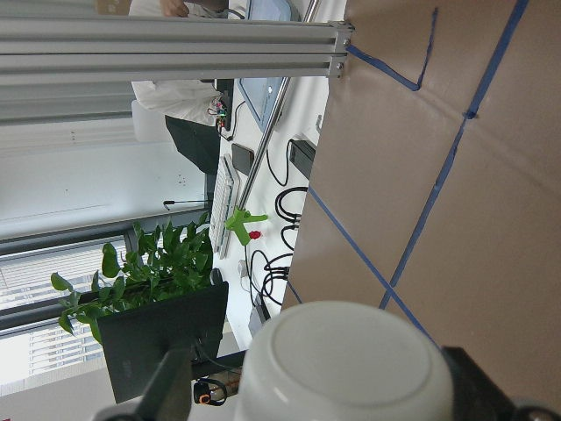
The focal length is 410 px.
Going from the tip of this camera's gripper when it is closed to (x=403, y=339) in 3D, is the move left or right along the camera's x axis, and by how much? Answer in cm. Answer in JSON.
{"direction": "right", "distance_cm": 2.3}

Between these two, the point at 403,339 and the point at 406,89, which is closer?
the point at 403,339

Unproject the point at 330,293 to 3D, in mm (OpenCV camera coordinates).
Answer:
(82, 141, 692)

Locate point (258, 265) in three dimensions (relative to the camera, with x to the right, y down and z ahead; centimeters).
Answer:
(-7.1, 16.1, 120.1)

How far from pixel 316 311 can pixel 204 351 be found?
3.737 feet

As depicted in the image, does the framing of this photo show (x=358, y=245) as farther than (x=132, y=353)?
No

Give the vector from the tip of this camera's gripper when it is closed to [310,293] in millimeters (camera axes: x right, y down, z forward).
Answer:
(41, 97, 599)

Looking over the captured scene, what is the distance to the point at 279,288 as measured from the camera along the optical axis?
1.010 meters

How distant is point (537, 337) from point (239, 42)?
424mm

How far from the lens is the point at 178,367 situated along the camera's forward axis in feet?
0.431

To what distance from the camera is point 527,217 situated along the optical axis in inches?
13.91

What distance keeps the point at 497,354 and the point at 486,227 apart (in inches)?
5.07

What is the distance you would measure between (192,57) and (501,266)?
15.06 inches

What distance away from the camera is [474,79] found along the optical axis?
1.240 feet

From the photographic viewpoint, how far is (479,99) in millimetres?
378

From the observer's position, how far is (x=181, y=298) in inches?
38.60

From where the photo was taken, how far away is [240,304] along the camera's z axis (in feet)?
4.701

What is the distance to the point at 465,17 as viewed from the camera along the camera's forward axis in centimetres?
37.5

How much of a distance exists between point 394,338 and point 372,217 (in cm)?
44.6

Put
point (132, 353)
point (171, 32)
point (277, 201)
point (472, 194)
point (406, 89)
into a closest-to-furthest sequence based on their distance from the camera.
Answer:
point (472, 194), point (171, 32), point (406, 89), point (277, 201), point (132, 353)

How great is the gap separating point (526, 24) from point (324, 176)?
1.175 ft

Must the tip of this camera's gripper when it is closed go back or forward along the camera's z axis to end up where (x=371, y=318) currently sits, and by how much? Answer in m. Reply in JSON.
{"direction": "back", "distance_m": 0.036}

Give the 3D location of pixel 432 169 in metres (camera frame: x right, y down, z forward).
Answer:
(0.163, -0.044, 0.442)

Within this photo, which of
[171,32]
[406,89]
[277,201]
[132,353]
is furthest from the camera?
[132,353]

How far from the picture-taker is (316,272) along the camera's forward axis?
727 millimetres

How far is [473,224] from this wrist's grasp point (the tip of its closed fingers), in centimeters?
30.6

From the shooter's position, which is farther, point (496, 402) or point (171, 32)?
point (171, 32)
